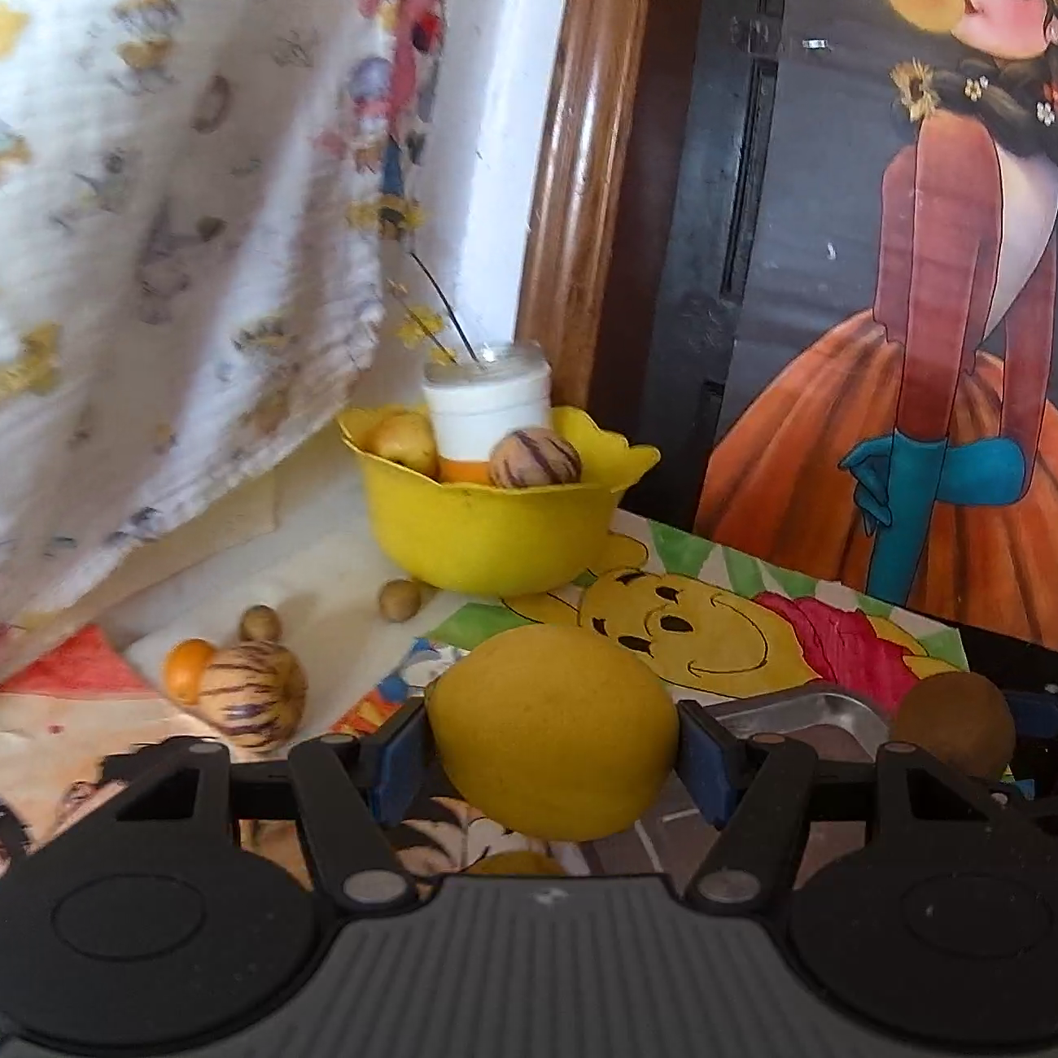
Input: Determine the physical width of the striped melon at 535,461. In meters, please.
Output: 0.035 meters wide.
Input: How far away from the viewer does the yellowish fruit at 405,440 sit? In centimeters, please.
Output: The yellowish fruit at 405,440 sits about 39.2 centimeters away.
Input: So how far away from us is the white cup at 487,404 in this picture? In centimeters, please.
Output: Close to 35.0 centimeters.
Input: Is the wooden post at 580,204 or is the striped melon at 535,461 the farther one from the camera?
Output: The wooden post is the farther one.
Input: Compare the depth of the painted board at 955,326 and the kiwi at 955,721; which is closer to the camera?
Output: The kiwi is nearer the lens.
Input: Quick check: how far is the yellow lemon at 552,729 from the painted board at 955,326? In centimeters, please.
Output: It's about 70.8 centimeters.
